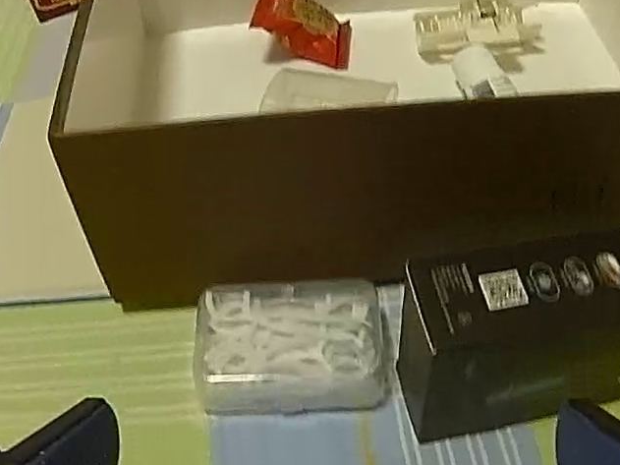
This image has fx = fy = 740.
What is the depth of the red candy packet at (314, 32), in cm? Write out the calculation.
True span ≈ 7.0 cm
Edge pixels: (256, 5), (348, 49)
Span in the image = sqrt((348 - 256)^2 + (49 - 5)^2) = 102 px
Distance from the camera = focal length * true span / span in the image = 740 * 7.0 / 102 = 50.8 cm
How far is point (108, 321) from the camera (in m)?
0.363
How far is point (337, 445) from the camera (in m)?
0.319
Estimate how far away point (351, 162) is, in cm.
30.3
